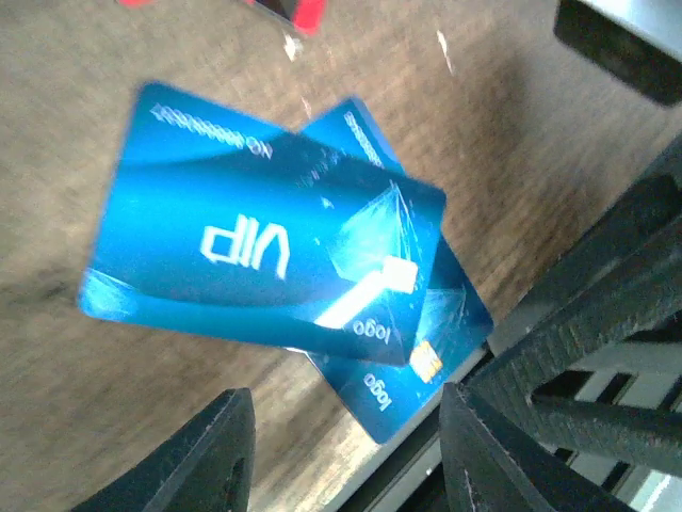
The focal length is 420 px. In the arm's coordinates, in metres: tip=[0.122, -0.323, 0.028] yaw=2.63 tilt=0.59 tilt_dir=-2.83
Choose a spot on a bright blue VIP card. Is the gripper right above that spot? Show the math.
Bright blue VIP card: at (382, 395)
Where the gripper would land: (318, 388)
Gap right in the picture ≈ 0.019 m
Gap up in the picture ≈ -0.005 m
Picture right, in the arm's axes = (cos(yaw), sin(yaw)) = (cos(2.63), sin(2.63)) = (-0.872, 0.490)
Picture up, in the arm's axes = (-sin(yaw), cos(yaw)) = (-0.490, -0.872)
Move = gap right * picture right + gap up * picture up = 0.019 * (-0.872, 0.490) + (-0.005) * (-0.490, -0.872) = (-0.014, 0.014) m
New position = tip + move = (0.122, -0.323) + (-0.014, 0.014) = (0.108, -0.309) m
Length of the move = sqrt((-0.014)^2 + 0.014^2) = 0.01980 m
Lined up (within 0.02 m)? 0.01980 < 0.02, so yes
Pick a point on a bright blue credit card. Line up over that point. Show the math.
Bright blue credit card: at (245, 232)
Where the gripper would land: (318, 388)
Gap right in the picture ≈ -0.019 m
Gap up in the picture ≈ 0.041 m
Picture right, in the arm's axes = (cos(yaw), sin(yaw)) = (cos(2.63), sin(2.63)) = (-0.872, 0.490)
Picture up, in the arm's axes = (-sin(yaw), cos(yaw)) = (-0.490, -0.872)
Move = gap right * picture right + gap up * picture up = -0.019 * (-0.872, 0.490) + 0.041 * (-0.490, -0.872) = (-0.004, -0.045) m
New position = tip + move = (0.122, -0.323) + (-0.004, -0.045) = (0.118, -0.368) m
Length of the move = sqrt((-0.004)^2 + (-0.045)^2) = 0.045 m
Already lined up (within 0.02 m)? 0.045 >= 0.02, so no
